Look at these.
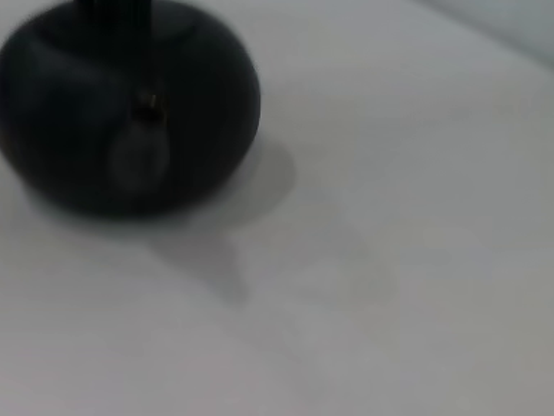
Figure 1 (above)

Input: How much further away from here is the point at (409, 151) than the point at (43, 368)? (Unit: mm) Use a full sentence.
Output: The difference in camera distance, the point at (409, 151) minus the point at (43, 368), is 136 mm.
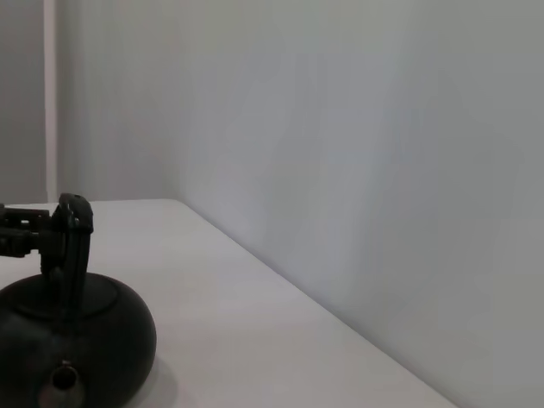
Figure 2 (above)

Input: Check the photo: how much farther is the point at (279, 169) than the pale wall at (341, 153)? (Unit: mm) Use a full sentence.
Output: Along the viewing axis, the point at (279, 169) lies beyond the pale wall at (341, 153) by 91 mm.
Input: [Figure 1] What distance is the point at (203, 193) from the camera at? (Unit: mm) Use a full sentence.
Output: The camera's distance to the point at (203, 193) comes out to 396 mm.
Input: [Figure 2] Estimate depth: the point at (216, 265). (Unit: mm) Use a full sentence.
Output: The point at (216, 265) is at a depth of 639 mm.
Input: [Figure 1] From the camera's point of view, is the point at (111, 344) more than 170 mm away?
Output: Yep
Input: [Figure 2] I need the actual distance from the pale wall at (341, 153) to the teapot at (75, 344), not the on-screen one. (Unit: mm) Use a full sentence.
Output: In the real scene, the pale wall at (341, 153) and the teapot at (75, 344) are separated by 309 mm, point to point.
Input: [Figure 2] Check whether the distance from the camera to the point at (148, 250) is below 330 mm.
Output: Nope
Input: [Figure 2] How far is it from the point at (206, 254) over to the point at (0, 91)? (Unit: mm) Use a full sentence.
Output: A string stretched from the point at (206, 254) to the point at (0, 91) would measure 788 mm.
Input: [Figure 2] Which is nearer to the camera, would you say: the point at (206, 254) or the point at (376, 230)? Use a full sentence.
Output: The nearer to the camera, of the point at (206, 254) and the point at (376, 230), is the point at (376, 230).
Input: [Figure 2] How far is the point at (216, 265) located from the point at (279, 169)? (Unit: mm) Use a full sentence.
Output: From the point at (216, 265) to the point at (279, 169) it is 141 mm.
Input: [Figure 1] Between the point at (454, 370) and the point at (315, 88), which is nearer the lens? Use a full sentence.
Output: Depth-wise, of the point at (315, 88) and the point at (454, 370), the nearer is the point at (454, 370).
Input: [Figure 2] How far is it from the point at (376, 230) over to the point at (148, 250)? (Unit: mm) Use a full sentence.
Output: The segment joining the point at (376, 230) and the point at (148, 250) has a length of 305 mm.
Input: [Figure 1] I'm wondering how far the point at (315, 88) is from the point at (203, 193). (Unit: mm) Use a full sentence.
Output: The point at (203, 193) and the point at (315, 88) sit about 148 mm from each other.
